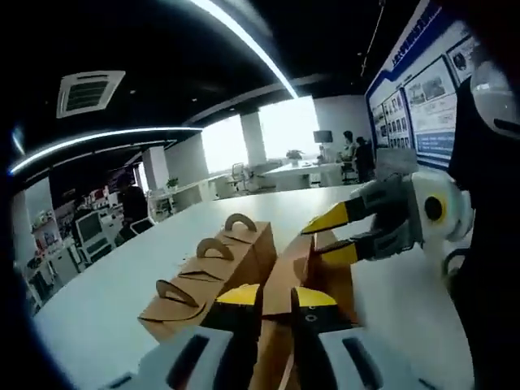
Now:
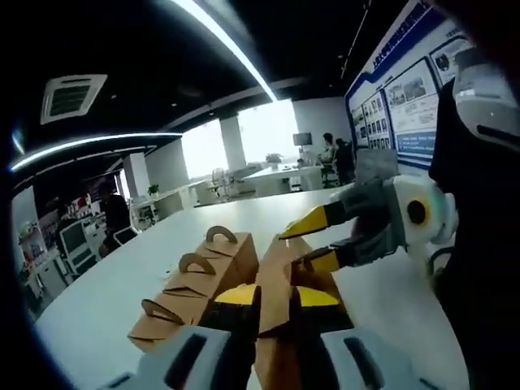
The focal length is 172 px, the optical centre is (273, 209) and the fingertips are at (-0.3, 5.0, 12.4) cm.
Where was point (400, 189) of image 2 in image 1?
[418, 185]
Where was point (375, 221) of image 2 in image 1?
[393, 217]
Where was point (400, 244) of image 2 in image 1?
[417, 241]
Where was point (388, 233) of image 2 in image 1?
[406, 229]
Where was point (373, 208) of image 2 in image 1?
[392, 203]
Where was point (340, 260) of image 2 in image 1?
[358, 252]
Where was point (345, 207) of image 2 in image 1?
[365, 203]
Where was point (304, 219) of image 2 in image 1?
[325, 215]
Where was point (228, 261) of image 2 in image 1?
[247, 247]
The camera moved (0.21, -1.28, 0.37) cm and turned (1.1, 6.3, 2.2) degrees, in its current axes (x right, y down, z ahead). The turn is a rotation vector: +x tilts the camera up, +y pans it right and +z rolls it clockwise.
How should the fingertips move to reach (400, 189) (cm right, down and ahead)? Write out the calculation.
Same point in image 1: (418, 185)
Lens distortion: too large to triangulate
Depth ~ 13.7 cm
Right of the camera ~ 12.9 cm
Down from the camera ~ -2.0 cm
From the fingertips = (right, down, depth) - fingertips = (12.9, -2.0, 13.7) - (-0.3, 5.0, 12.4) = (13.2, -7.0, 1.3) cm
Is that point where the fingertips would close? no
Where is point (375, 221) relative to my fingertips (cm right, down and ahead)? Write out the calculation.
Same point in image 1: (393, 217)
Lens distortion: too large to triangulate
Depth ~ 17.4 cm
Right of the camera ~ 11.9 cm
Down from the camera ~ 1.4 cm
From the fingertips = (right, down, depth) - fingertips = (11.9, 1.4, 17.4) - (-0.3, 5.0, 12.4) = (12.2, -3.6, 5.0) cm
Is that point where the fingertips would close? no
